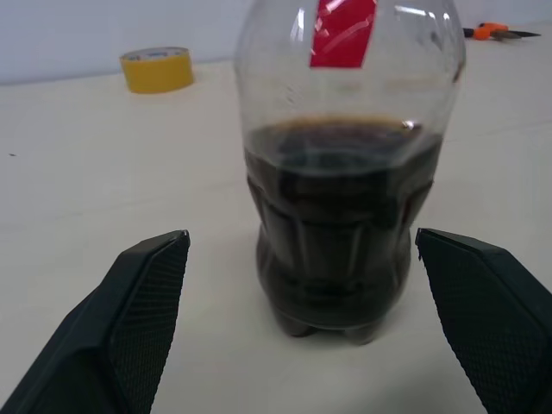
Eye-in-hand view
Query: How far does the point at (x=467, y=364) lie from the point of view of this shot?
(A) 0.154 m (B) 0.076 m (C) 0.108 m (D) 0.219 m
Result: B
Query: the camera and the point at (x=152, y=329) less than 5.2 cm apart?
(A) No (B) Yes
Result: A
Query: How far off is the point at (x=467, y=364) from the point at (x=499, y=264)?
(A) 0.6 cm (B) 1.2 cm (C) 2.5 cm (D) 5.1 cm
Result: C
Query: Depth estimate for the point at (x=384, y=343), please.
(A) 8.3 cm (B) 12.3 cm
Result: B
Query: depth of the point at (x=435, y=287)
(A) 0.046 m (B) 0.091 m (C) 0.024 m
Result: B
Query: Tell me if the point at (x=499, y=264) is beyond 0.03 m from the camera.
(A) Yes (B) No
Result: A
